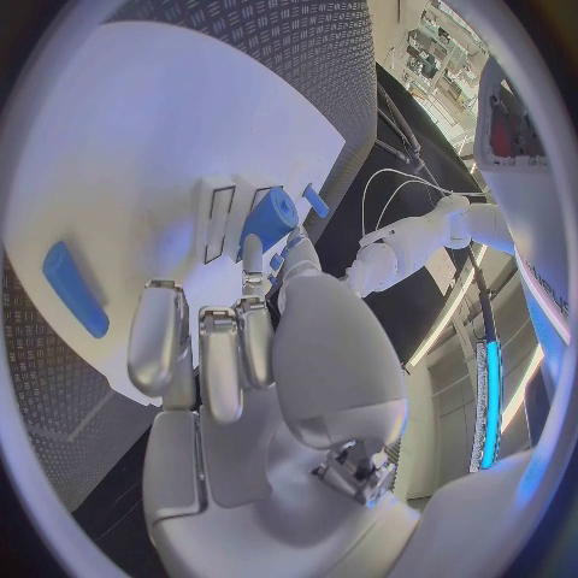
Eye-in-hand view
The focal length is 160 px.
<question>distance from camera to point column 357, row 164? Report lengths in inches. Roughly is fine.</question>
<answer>18 inches</answer>
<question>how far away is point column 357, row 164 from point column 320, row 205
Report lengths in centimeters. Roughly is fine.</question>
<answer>39 centimeters</answer>
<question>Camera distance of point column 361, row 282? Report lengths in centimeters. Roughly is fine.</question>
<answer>31 centimeters</answer>
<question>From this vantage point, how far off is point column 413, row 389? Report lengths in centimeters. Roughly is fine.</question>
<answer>168 centimeters</answer>
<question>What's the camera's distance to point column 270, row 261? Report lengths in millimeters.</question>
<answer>295 millimeters</answer>
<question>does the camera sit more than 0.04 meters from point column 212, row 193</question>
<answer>yes</answer>
